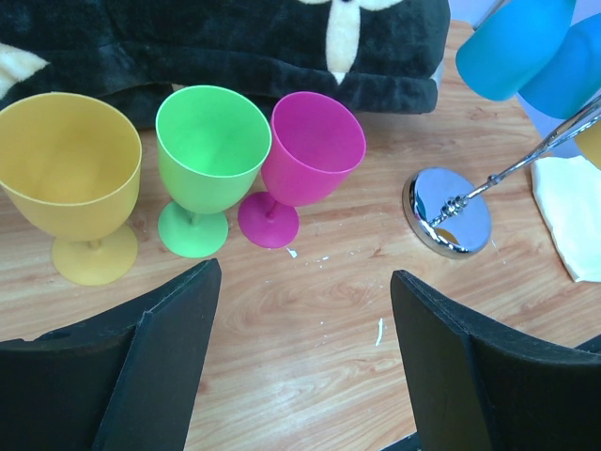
The spot at <7, 230> lies at roughly 13in from the camera.
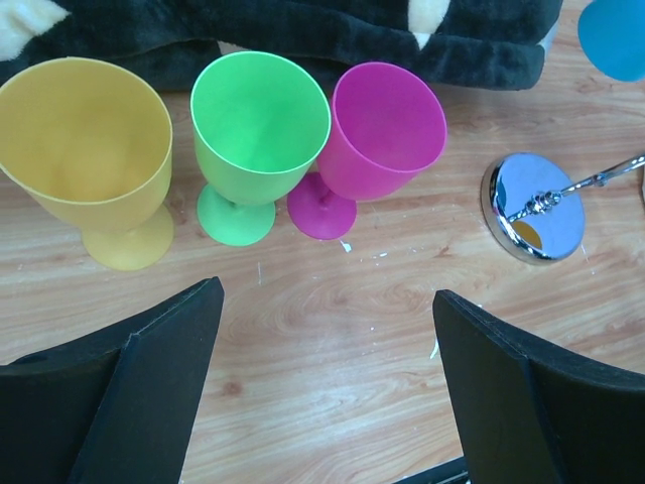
The spot at <71, 363> lies at roughly 3in from the camera.
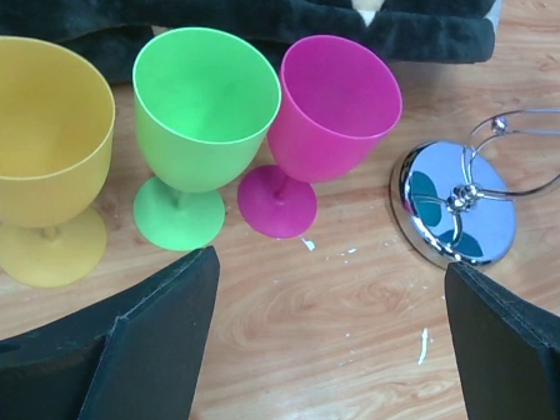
The spot at <46, 160> lies at roughly 13in from the camera.
